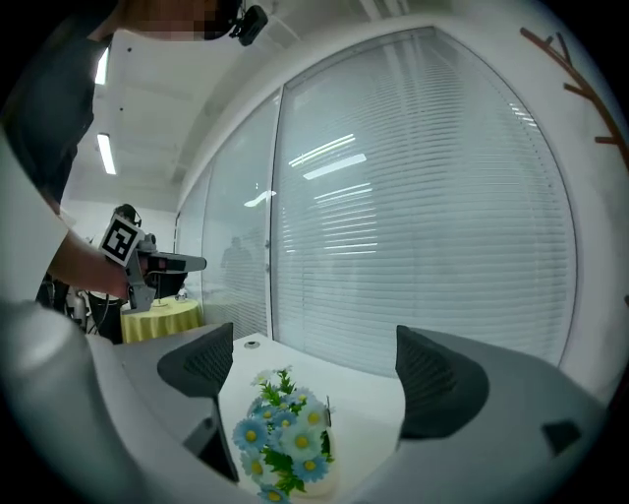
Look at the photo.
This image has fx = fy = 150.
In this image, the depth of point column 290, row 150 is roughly 0.602 meters.
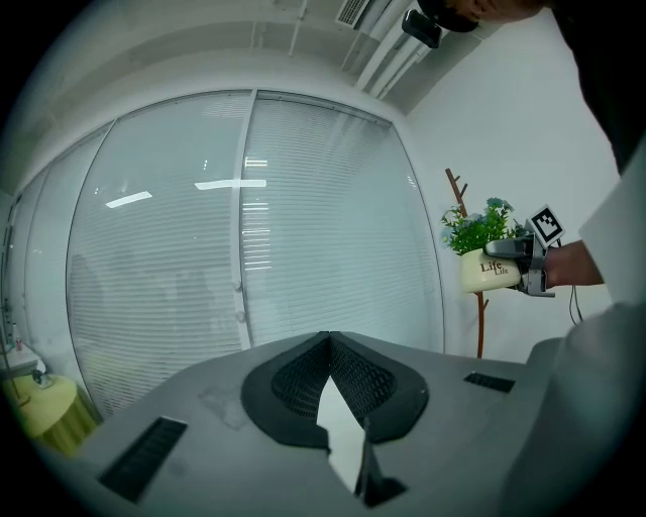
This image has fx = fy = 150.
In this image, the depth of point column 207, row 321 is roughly 0.417 meters.
